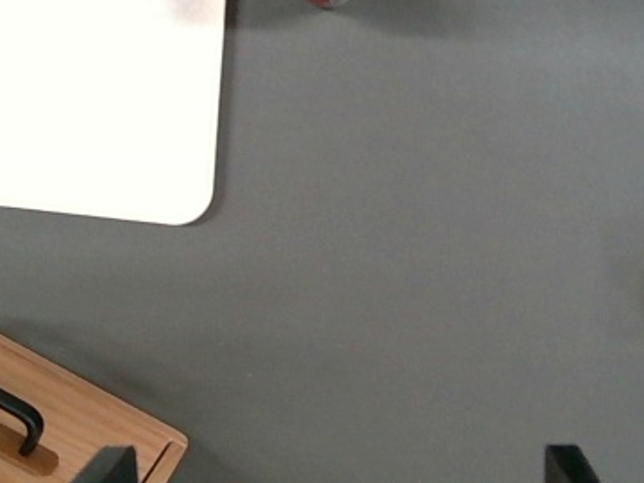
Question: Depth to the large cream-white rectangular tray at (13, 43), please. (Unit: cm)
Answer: 59.5 cm

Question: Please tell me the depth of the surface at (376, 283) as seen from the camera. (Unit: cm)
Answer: 61.3 cm

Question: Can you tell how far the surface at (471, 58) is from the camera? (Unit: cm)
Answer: 56.6 cm

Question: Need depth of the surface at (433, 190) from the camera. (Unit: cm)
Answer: 59.2 cm

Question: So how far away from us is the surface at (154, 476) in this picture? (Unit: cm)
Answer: 58.4 cm

